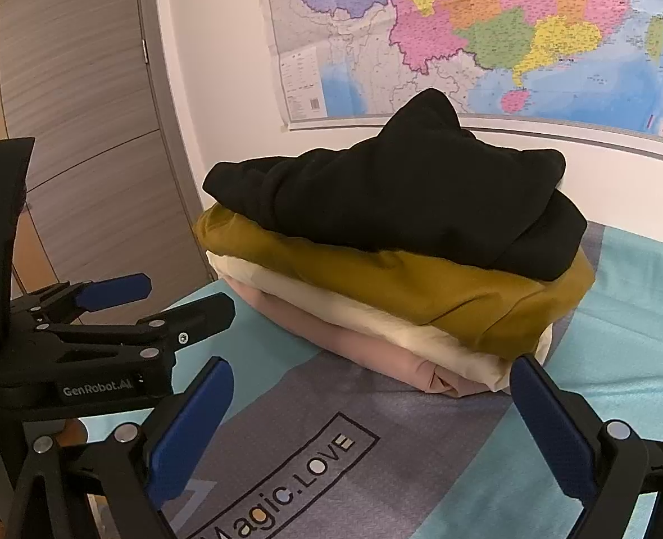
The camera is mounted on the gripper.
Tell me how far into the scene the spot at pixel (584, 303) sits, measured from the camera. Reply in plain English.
It's 10.3 in away.
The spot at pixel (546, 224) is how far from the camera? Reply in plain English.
Approximately 7.1 in.
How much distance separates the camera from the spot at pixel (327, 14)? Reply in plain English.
Roughly 18.2 in.
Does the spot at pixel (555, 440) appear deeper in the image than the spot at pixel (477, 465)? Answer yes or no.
no
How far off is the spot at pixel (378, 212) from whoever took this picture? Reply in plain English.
About 8.7 in from the camera.
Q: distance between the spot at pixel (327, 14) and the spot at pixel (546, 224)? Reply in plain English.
~20.0 in
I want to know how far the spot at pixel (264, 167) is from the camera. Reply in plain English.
About 16.4 in.
